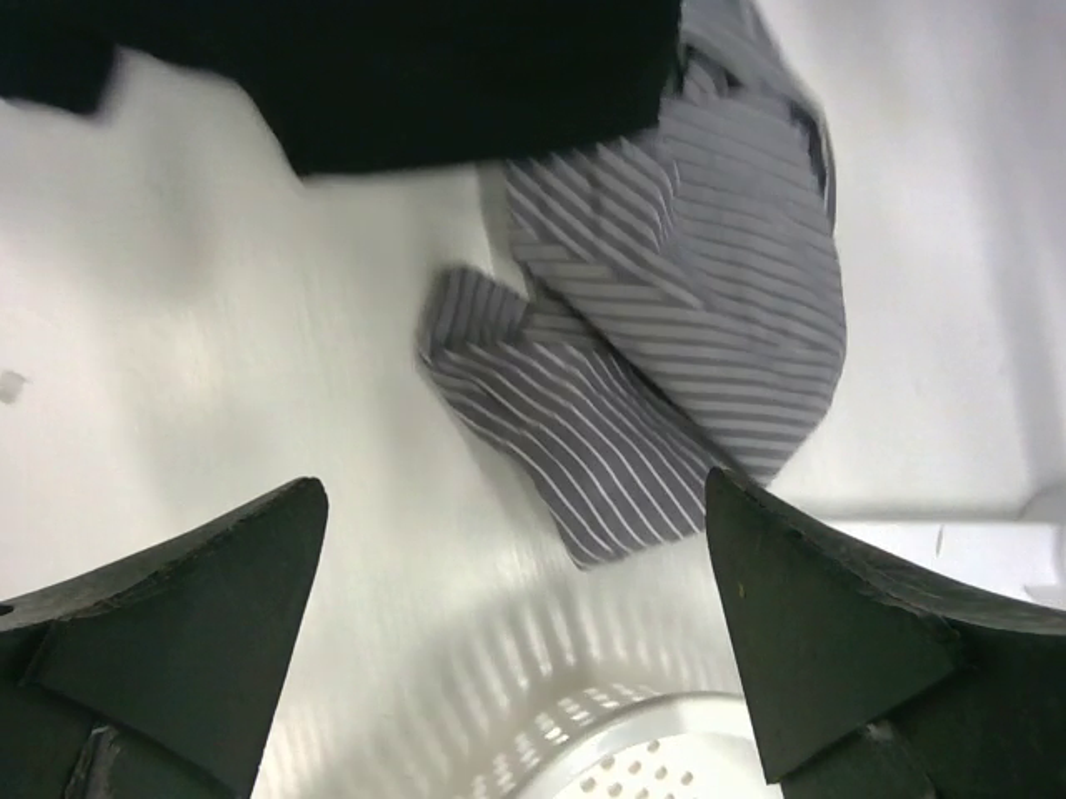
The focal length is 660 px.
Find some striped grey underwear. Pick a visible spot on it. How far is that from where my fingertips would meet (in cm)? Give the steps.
Where the fingertips would meet: at (513, 489), depth ≈ 14.9 cm
Striped grey underwear: at (672, 348), depth ≈ 25.9 cm
Forward = object depth − fingertip depth = 25.9 − 14.9 = 11.0 cm
Right of the fingertips ≈ 5.8 cm
Down from the fingertips ≈ -4.1 cm
Distance = √(forward² + right² + down²) = √(11.0² + 5.8² + (-4.1)²) = 13.1 cm
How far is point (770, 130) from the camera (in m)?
0.29
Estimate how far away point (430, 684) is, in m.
0.27
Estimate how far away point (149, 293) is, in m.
0.26
